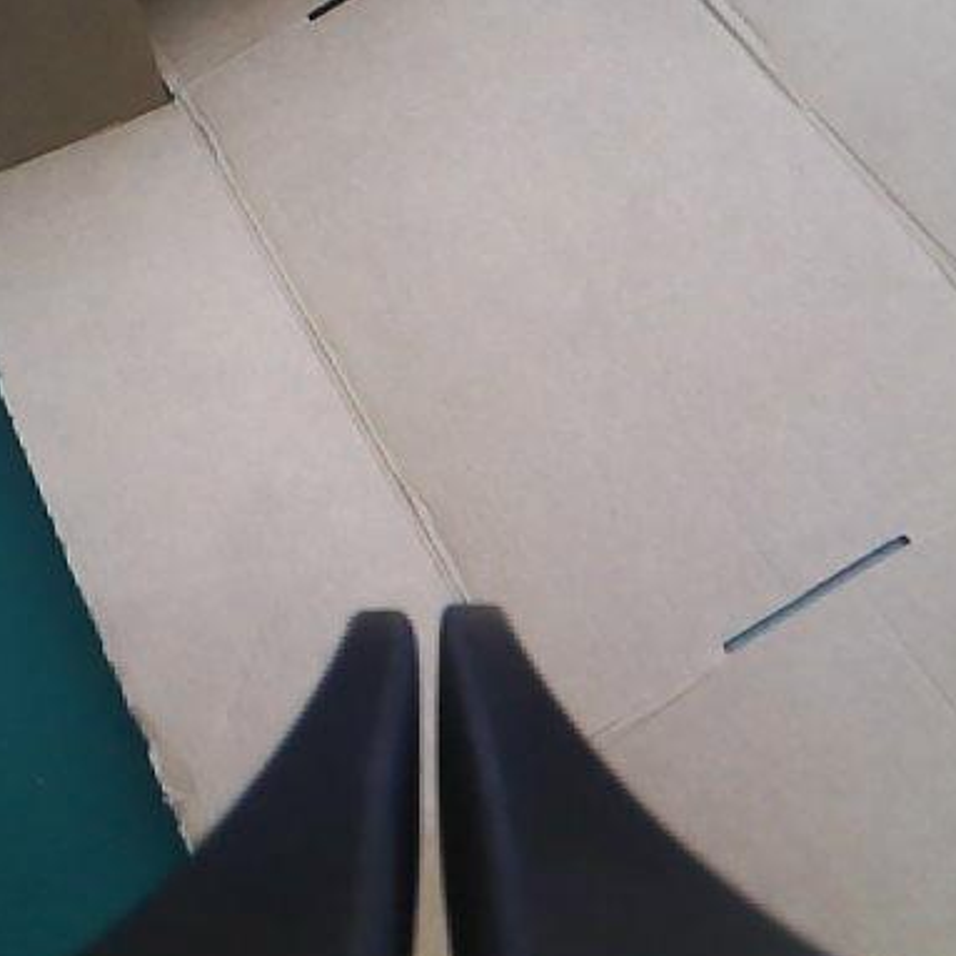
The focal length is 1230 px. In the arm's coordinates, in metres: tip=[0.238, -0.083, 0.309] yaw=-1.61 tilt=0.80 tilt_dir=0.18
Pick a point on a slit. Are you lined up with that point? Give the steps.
Slit: pixel (872, 557)
Going straight down, the gripper lands at: (640, 835)
Offset right in the image ≈ 0.073 m
Offset up in the image ≈ 0.071 m
Image right, in the arm's axes = (cos(yaw), sin(yaw)) = (cos(-1.61), sin(-1.61)) = (-0.039, -0.999)
Image up, in the arm's axes = (-sin(yaw), cos(yaw)) = (0.999, -0.039)
Move = offset right × image right + offset up × image up = 0.073 × (-0.039, -0.999) + 0.071 × (0.999, -0.039) = (0.068, -0.076) m
Target = tip + move = (0.238, -0.083) + (0.068, -0.076) = (0.306, -0.159) m
Length of the move = √(0.068² + (-0.076)²) = 0.102 m
Lined up (within 0.02 m)? 0.102 ≥ 0.02, so no
